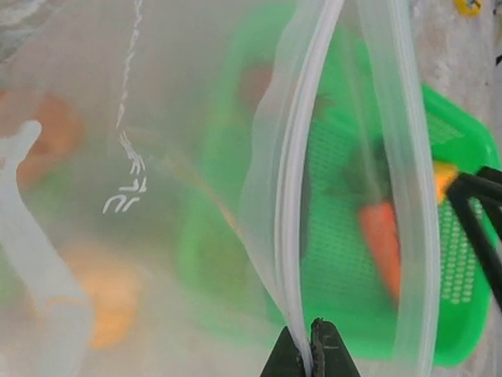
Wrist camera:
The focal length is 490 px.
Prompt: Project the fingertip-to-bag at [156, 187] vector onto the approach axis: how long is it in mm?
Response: 246 mm

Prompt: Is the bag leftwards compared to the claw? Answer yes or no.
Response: Yes

